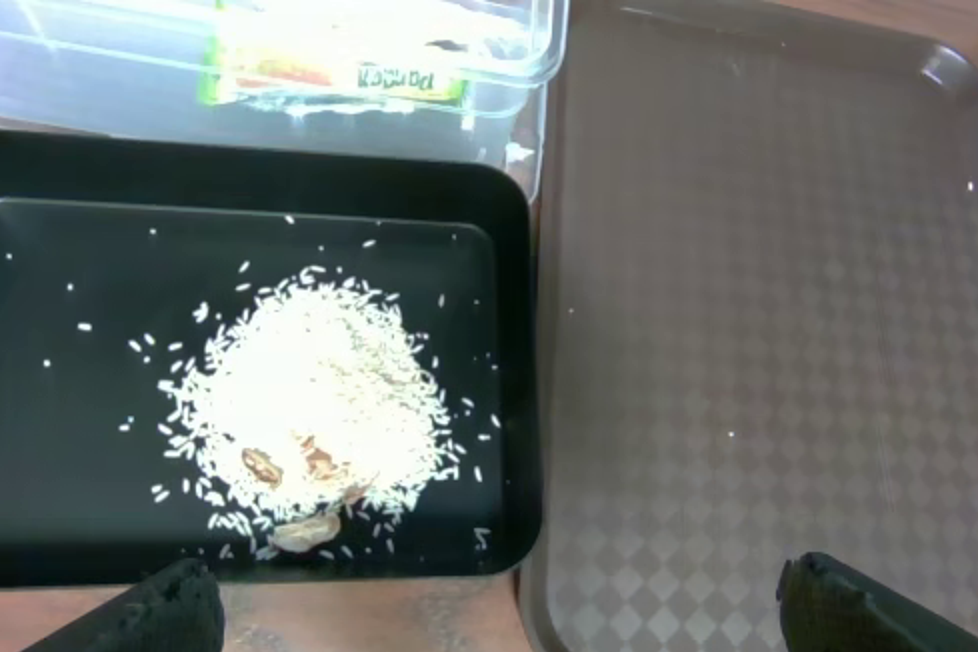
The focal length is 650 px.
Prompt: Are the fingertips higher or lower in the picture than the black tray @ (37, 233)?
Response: lower

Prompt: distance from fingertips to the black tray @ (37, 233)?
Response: 31.1 cm

